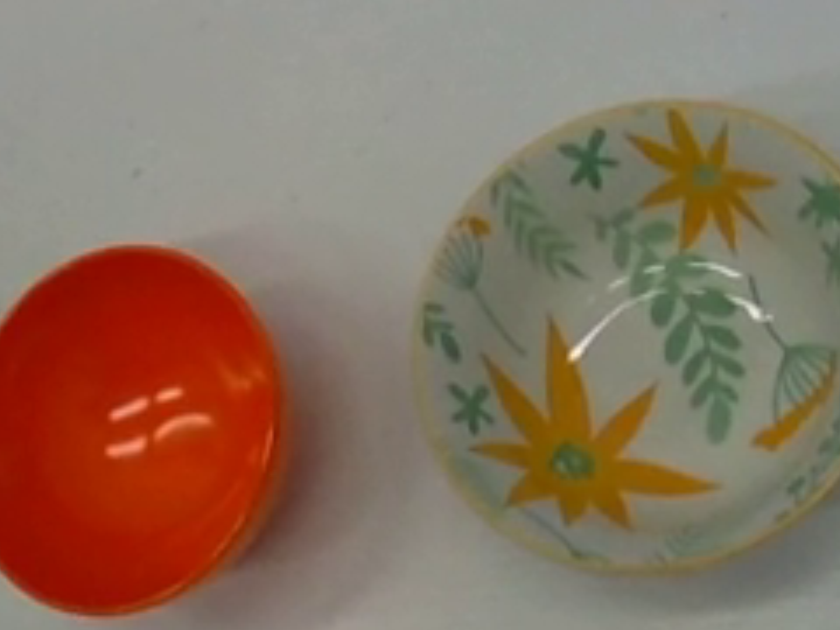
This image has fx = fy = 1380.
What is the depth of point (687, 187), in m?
0.363
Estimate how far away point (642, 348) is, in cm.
38.5
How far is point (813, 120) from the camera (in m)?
0.380
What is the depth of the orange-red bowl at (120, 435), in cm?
41.6
